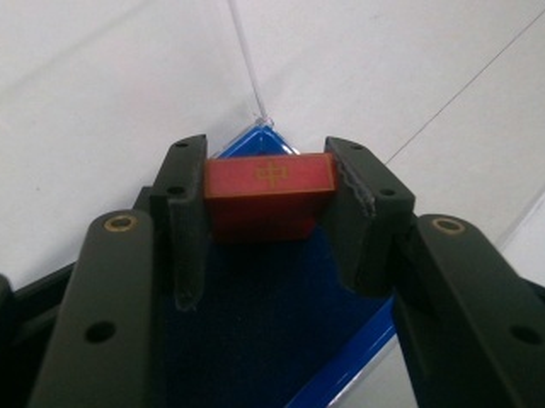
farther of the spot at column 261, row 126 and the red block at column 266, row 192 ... the spot at column 261, row 126
